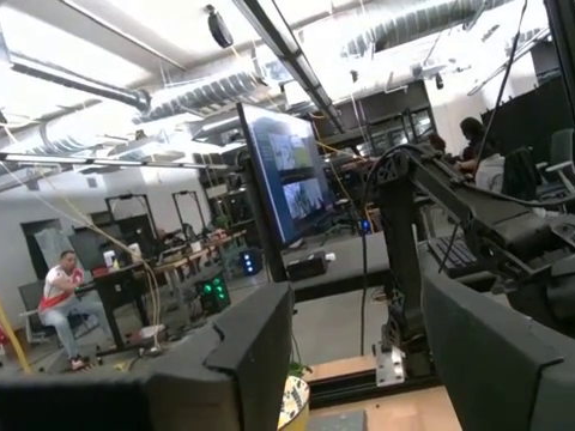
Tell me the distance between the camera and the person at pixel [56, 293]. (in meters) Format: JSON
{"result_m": 4.59}
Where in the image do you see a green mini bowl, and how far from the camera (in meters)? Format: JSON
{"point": null, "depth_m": null}
